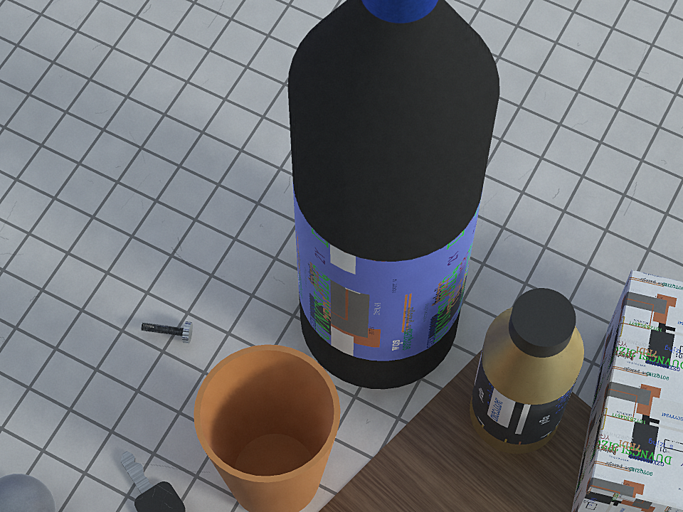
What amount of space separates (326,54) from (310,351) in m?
0.262

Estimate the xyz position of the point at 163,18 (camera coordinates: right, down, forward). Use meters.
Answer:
(-0.110, -0.147, 0.900)

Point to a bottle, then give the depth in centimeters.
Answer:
(526,372), 68.8 centimeters

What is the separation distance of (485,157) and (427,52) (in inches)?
3.15

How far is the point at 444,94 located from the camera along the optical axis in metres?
0.567

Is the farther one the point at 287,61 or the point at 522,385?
the point at 287,61

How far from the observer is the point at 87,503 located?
2.493 ft

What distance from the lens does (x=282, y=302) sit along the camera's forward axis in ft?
2.666

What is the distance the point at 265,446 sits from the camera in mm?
770

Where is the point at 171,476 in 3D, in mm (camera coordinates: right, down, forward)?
(-90, 117, 767)

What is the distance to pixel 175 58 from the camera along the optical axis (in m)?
0.887

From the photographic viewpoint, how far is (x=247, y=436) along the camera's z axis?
76.4 cm

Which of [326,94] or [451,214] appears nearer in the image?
[326,94]

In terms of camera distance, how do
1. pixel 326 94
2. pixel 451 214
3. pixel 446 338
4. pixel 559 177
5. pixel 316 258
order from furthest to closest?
pixel 559 177 → pixel 446 338 → pixel 316 258 → pixel 451 214 → pixel 326 94

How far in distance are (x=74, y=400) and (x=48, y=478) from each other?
4.6 centimetres

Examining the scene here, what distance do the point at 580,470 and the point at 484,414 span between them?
0.204 ft

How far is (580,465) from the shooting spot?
769mm

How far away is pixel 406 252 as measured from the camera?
0.644 m
